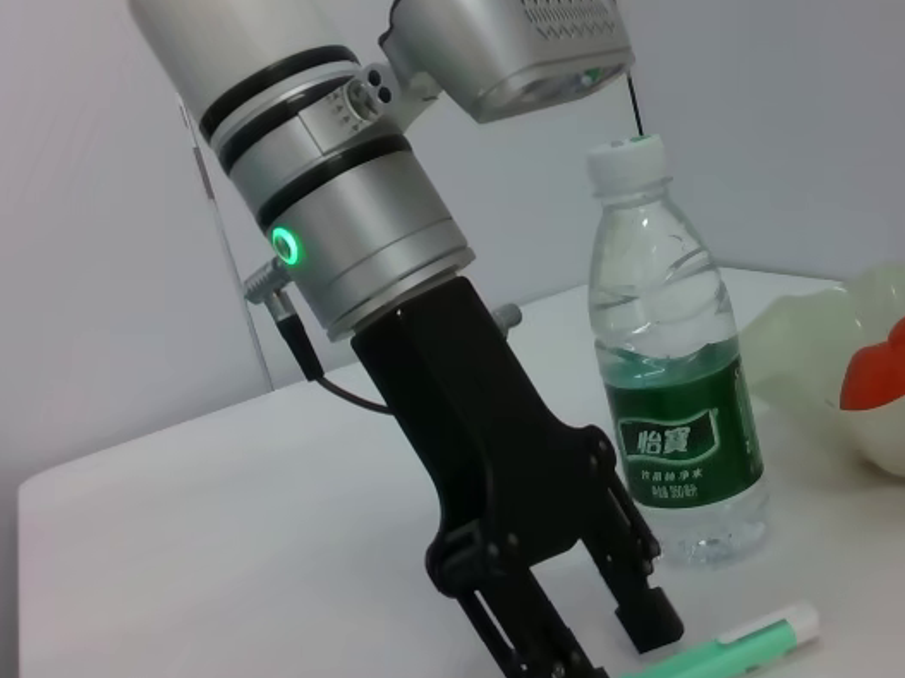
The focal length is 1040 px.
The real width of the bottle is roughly 59 mm.
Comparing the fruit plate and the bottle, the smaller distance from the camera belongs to the bottle.
